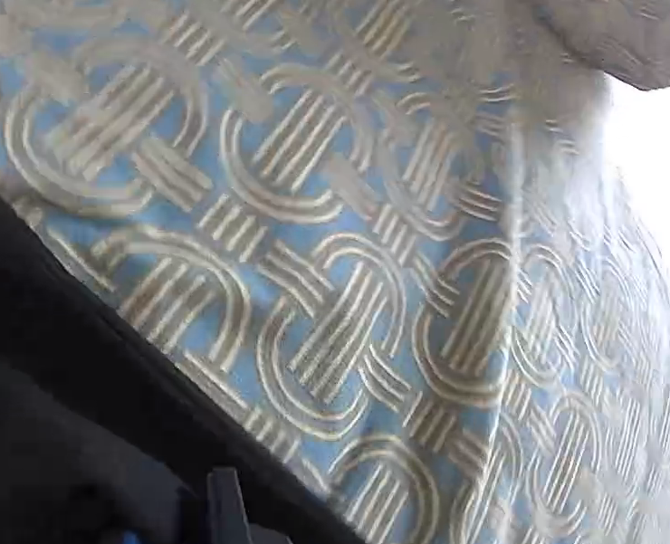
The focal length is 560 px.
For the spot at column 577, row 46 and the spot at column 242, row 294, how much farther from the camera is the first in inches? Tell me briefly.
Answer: by 10.7 inches
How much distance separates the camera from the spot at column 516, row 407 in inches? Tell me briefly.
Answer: Around 10.7 inches.
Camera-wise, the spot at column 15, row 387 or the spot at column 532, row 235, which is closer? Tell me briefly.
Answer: The spot at column 15, row 387 is in front.
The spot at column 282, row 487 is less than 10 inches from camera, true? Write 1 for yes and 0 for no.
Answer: 1
